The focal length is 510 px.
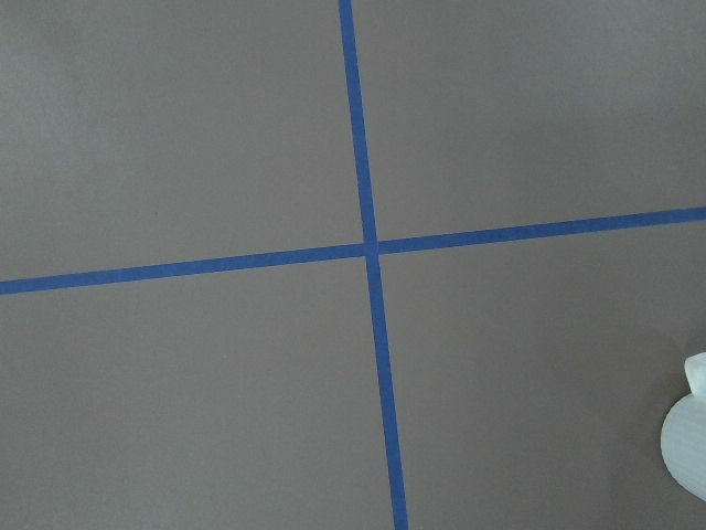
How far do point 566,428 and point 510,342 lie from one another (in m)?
0.073

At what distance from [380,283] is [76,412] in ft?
0.800

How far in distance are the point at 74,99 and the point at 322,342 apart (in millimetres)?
271

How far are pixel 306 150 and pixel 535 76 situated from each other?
185mm

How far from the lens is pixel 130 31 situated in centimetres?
40.4

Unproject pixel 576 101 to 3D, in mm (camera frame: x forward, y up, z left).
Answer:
(392, 128, -170)

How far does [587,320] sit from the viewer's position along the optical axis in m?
0.376

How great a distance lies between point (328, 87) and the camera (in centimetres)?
39.6

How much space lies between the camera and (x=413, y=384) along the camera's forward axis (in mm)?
375

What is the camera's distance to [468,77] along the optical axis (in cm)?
39.6

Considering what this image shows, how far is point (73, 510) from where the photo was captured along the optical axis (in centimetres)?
37.2

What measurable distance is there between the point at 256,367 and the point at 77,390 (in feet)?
0.440

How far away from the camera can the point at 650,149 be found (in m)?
0.387

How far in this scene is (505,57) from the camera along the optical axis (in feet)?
1.300

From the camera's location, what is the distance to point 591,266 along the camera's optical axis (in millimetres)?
380

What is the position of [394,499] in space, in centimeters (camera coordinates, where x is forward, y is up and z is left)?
(36.9, -16.6, -2.9)

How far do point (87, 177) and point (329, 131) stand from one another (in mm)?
189

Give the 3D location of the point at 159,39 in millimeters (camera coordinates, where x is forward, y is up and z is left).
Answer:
(403, 180, 153)
